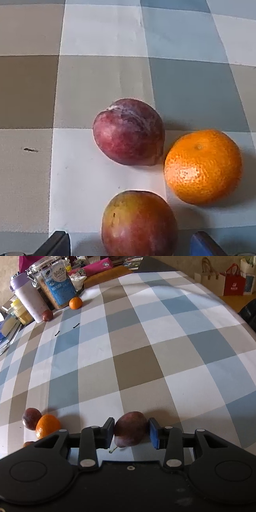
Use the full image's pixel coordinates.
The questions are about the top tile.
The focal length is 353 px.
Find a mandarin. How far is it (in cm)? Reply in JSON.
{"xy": [203, 166], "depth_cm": 16.9}
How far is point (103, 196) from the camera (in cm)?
18.8
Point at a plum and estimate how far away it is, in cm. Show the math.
Position in the image: (129, 132)
Opposite edges: (92, 132), (164, 132)
Size in pixels = 164 - 92 = 72 px
Real size: about 3.8 cm
Depth = focal length * real size / size in pixels = 353 * 3.8 / 72 = 18.6 cm
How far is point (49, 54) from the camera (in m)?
0.236
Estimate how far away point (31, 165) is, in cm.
19.1
